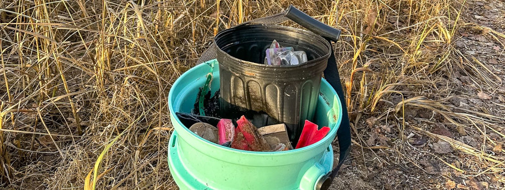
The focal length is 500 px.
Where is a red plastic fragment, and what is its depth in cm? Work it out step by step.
Pixel: (249, 136)
Opposite edges: (237, 126), (268, 150)
Apparent size = sqrt((268 - 237)^2 + (150 - 126)^2) = 39 px
Physical size: about 6.6 cm
Depth = focal length * physical size / apparent size = 500 * 6.6 / 39 = 84.6 cm
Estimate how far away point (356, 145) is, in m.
1.160
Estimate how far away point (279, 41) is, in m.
0.940
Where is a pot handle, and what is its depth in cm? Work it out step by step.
Pixel: (312, 24)
Opposite edges: (286, 10), (338, 37)
Apparent size = sqrt((338 - 286)^2 + (37 - 10)^2) = 59 px
Physical size: about 9.9 cm
Depth = focal length * physical size / apparent size = 500 * 9.9 / 59 = 83.9 cm
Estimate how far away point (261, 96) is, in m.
0.831
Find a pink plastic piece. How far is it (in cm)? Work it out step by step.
Pixel: (311, 134)
Opposite edges: (296, 144), (327, 126)
Apparent size = sqrt((327 - 296)^2 + (144 - 126)^2) = 36 px
Physical size: about 6.1 cm
Depth = focal length * physical size / apparent size = 500 * 6.1 / 36 = 84.7 cm
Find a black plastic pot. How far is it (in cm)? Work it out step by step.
Pixel: (269, 79)
Opposite edges: (217, 51), (318, 95)
Apparent size = sqrt((318 - 217)^2 + (95 - 51)^2) = 110 px
Physical size: about 18.9 cm
Depth = focal length * physical size / apparent size = 500 * 18.9 / 110 = 85.9 cm
